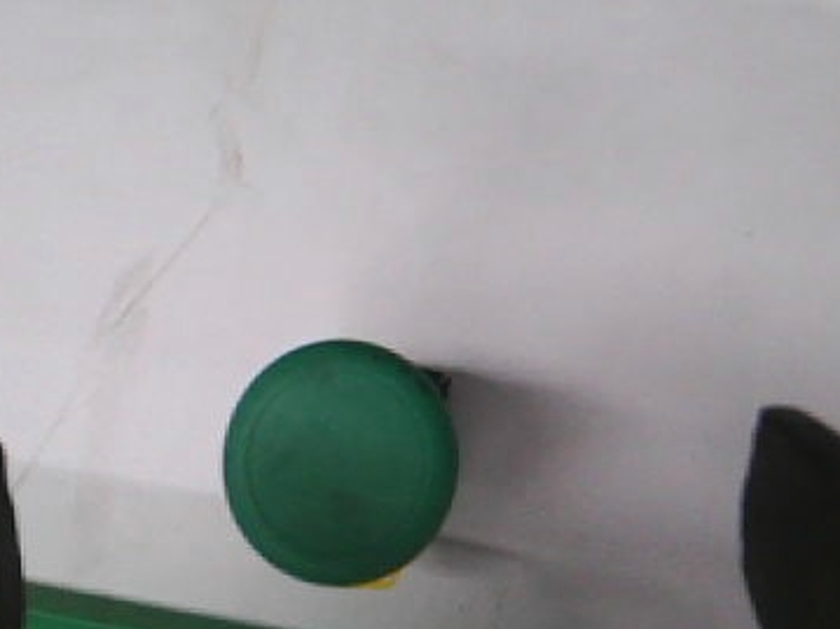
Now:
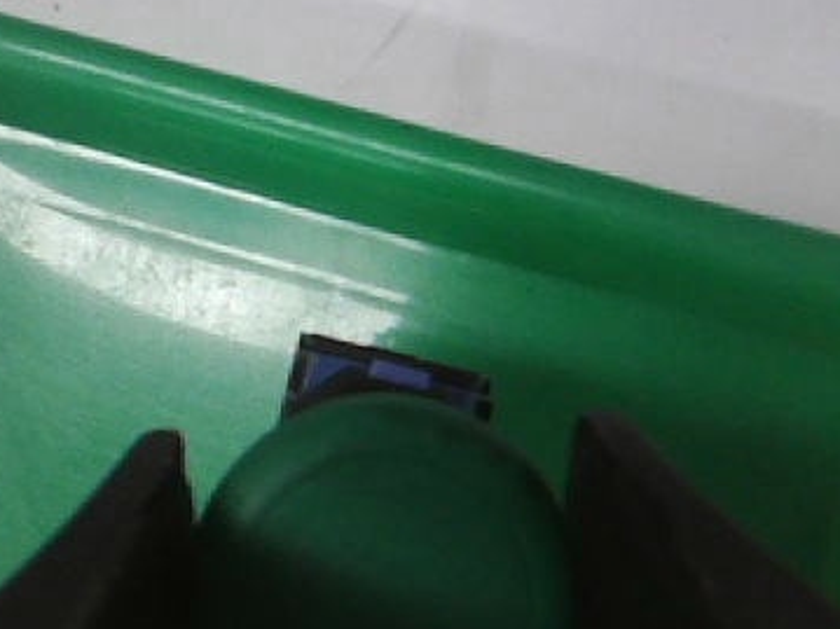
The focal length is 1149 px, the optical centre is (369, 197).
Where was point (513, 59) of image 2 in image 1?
[127, 503]
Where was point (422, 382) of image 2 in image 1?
out of view
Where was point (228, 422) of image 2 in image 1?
out of view
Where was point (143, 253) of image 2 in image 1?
out of view
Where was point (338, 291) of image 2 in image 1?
out of view
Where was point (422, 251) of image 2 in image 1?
out of view
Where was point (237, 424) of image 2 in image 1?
out of view
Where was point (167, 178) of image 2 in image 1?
out of view
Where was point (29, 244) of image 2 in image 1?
out of view
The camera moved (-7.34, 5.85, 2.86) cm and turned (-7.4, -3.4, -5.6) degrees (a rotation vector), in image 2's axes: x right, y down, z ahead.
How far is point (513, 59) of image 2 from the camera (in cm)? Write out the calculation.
In image 1: (127, 503)
Lens distortion: small
Without the rotation = (127, 503) rotated by (7.4, 3.4, 5.6) degrees = (182, 326)
Parallax in x = 182 - 513 = -331 px
Pixels from centre = 182 - 369 = -187 px
Depth = (focal length · move right - pixels from centre · move ahead) / parallax = (1149 · (-7.34) - (-187) · 2.86) / (-331) = (-8433.66 - (-534.82)) / (-331) = -7898.84 / (-331) = 23.9 cm
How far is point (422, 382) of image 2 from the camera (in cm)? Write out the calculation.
In image 1: out of view, so can't triangulate
Depth ≈ 13.5 cm
